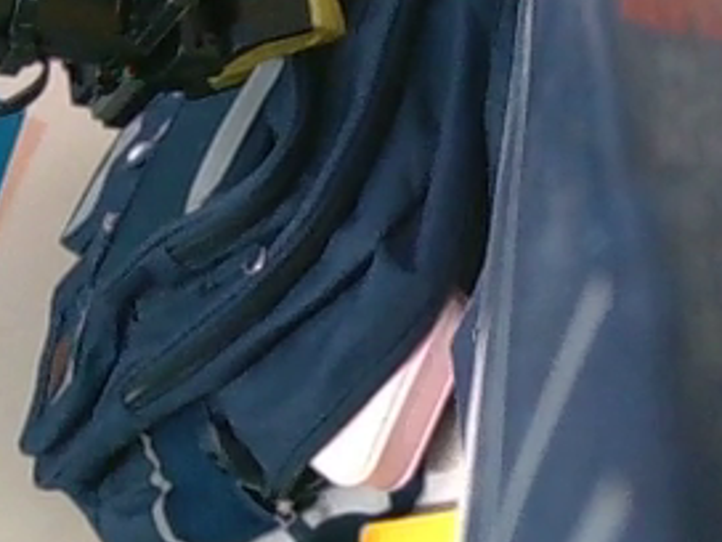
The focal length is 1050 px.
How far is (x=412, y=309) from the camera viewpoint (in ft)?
1.277

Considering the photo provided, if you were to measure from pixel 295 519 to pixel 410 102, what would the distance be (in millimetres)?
207

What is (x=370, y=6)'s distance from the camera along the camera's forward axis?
0.419 metres

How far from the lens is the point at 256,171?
16.00 inches

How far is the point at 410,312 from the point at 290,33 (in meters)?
0.114

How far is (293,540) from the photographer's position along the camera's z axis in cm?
48.8

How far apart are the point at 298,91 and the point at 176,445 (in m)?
0.196

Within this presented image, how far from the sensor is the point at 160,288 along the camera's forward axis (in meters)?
0.456

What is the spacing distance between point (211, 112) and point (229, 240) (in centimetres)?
10.3

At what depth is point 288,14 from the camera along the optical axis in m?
0.400

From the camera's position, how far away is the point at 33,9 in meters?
0.358

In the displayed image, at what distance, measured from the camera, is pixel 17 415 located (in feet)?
2.686

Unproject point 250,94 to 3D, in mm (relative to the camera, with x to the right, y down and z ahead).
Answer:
(-43, -72, 437)

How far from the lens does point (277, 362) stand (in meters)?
0.425

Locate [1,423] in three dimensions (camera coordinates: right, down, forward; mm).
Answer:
(-262, 113, 813)

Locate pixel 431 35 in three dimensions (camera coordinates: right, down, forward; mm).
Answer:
(28, -92, 409)

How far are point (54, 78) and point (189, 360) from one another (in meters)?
0.510
